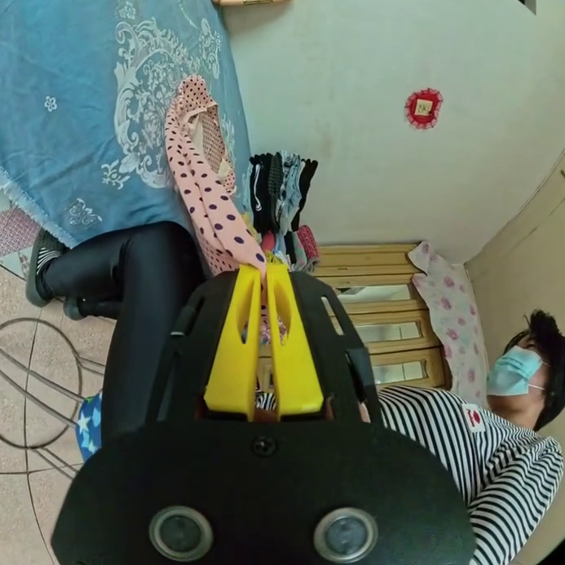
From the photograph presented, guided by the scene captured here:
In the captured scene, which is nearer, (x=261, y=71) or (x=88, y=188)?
(x=88, y=188)

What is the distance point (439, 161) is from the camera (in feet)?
5.33

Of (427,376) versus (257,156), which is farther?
(427,376)

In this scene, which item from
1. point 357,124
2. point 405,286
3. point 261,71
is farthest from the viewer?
point 405,286

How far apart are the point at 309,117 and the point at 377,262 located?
1.88 m

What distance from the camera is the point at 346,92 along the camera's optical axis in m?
1.18

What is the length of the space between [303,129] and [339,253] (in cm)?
163.4

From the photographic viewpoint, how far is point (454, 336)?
2.16m

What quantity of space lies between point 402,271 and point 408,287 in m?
0.20

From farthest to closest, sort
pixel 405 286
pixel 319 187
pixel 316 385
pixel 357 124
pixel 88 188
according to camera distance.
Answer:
pixel 405 286 > pixel 319 187 > pixel 357 124 > pixel 88 188 > pixel 316 385

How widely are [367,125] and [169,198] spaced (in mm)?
1611

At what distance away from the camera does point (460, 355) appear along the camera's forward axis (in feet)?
6.67

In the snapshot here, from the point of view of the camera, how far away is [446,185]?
6.140 feet

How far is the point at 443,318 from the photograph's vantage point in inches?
89.60

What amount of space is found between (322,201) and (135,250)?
2.03 m

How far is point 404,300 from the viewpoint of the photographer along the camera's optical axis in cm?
252.8

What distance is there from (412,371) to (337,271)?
143.8 cm

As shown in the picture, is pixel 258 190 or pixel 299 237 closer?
pixel 258 190

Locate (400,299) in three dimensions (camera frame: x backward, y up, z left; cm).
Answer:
(-254.9, -21.0, -141.1)

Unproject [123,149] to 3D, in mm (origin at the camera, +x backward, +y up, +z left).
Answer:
(-323, 252, 298)

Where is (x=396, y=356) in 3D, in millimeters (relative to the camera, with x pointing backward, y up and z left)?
(-2317, -821, -1272)

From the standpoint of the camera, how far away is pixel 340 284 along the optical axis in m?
2.62

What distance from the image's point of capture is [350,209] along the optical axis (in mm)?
2290
